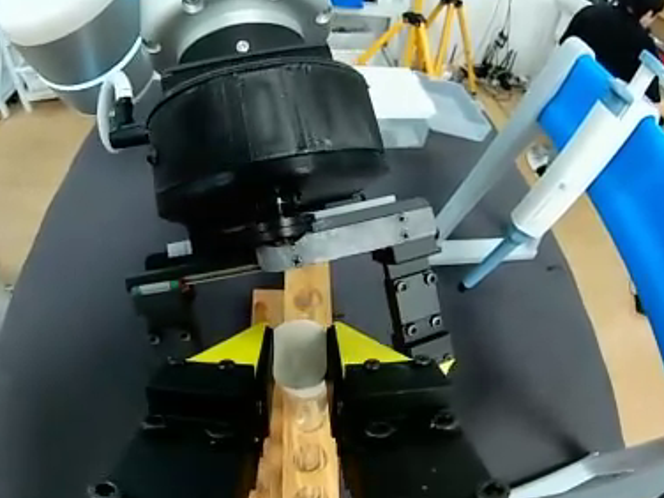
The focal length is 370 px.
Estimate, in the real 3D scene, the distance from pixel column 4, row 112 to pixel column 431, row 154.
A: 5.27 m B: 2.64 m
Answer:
B
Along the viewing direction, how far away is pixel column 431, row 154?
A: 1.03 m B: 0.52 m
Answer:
B
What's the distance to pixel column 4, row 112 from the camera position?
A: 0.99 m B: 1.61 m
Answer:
B
